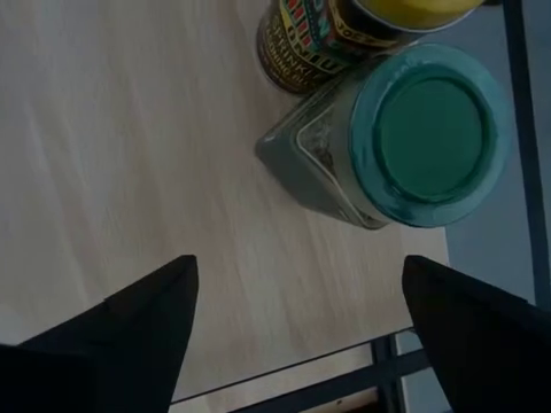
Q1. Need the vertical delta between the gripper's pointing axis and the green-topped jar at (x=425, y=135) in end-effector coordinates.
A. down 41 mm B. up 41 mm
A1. B

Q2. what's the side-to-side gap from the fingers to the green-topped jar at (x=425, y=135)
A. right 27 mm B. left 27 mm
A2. A

